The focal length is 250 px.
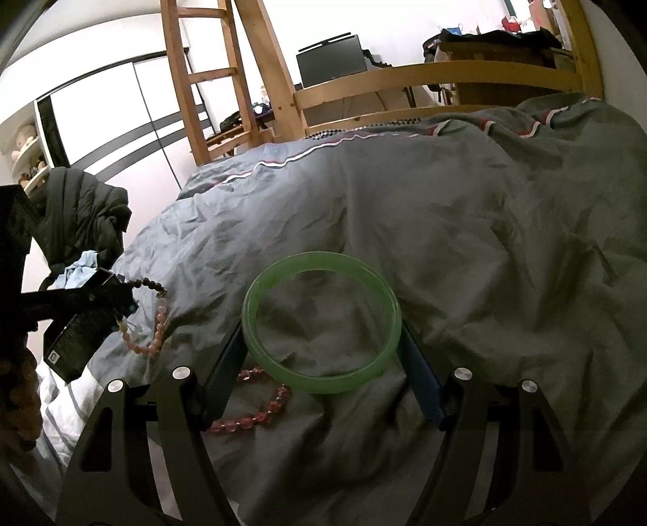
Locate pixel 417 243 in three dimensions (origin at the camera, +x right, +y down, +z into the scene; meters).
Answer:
(0.075, -0.015, 0.190)

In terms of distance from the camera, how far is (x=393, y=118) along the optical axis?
66.6 cm

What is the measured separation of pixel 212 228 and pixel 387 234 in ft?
0.707

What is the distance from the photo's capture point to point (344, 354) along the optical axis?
14.9 cm

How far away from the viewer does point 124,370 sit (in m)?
0.171

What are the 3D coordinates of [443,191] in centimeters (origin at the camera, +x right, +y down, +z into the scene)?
(12.0, -7.0, 22.3)

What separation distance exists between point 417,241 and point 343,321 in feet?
0.286

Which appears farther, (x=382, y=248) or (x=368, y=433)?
(x=382, y=248)

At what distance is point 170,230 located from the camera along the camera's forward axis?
42.3 cm

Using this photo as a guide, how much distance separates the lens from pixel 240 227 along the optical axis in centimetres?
30.8

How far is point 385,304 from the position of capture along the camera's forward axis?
4.44 inches

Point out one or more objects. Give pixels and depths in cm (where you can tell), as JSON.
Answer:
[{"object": "green bangle", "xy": [324, 380]}, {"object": "red bead bracelet", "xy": [259, 413]}, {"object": "dark jacket", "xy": [81, 215]}, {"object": "grey duvet", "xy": [485, 263], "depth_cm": 14.4}]

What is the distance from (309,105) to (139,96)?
2057 millimetres

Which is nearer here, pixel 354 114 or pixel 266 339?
pixel 266 339

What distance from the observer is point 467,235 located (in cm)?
17.1

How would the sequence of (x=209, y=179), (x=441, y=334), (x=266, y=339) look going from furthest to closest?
1. (x=209, y=179)
2. (x=266, y=339)
3. (x=441, y=334)

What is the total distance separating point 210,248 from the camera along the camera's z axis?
0.262 meters

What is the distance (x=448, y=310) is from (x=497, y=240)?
72mm
